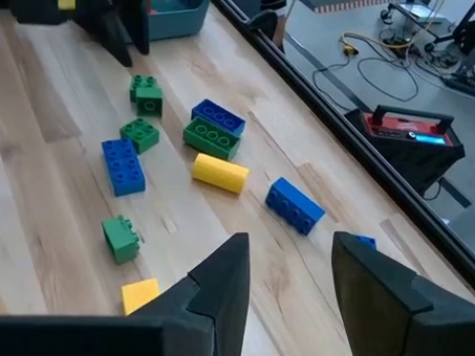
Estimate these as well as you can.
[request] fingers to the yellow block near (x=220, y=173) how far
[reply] 28.1 centimeters.
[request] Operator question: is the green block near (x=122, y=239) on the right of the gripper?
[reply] No.
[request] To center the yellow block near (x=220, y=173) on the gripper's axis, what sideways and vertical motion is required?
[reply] Left: 5.1 centimeters, down: 6.1 centimeters.
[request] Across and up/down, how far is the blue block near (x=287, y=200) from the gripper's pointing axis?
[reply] Right: 2.4 centimeters, down: 8.6 centimeters.
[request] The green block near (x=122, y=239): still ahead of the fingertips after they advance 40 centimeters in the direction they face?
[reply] No.
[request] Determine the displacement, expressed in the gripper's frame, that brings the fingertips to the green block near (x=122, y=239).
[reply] Left: 13.1 centimeters, down: 9.2 centimeters, forward: 17.3 centimeters.
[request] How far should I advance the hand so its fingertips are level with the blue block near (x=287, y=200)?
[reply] 25.1 centimeters.
